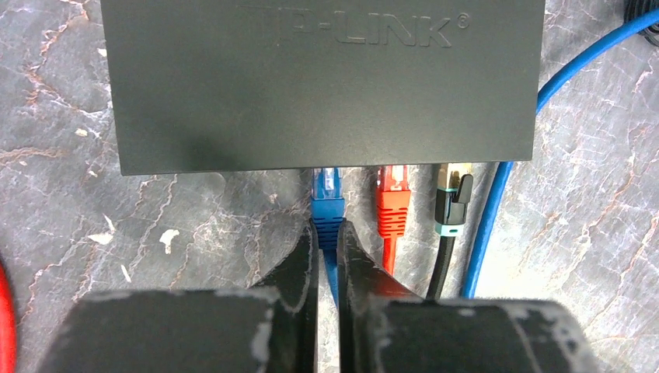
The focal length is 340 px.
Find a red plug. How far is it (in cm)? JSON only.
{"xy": [392, 190], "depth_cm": 14.3}
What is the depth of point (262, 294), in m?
0.035
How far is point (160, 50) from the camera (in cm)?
10.6
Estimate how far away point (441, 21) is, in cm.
12.1
